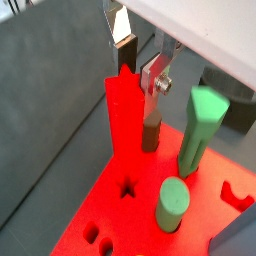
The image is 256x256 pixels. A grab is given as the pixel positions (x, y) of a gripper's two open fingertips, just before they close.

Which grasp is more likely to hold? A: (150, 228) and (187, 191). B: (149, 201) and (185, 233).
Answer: B

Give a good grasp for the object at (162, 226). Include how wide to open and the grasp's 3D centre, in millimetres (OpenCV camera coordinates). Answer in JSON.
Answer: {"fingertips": [[150, 194], [190, 225]], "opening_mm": 54, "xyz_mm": [56, 75, 196]}

